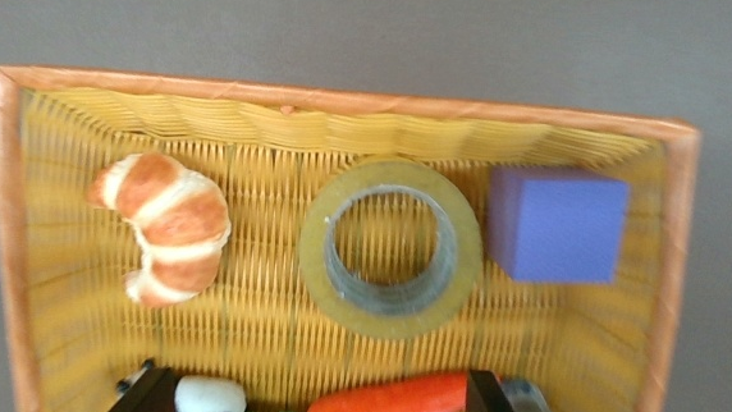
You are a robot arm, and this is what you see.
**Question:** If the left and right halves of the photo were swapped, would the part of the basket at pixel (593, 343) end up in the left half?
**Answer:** yes

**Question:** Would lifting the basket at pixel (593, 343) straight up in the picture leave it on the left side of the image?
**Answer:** no

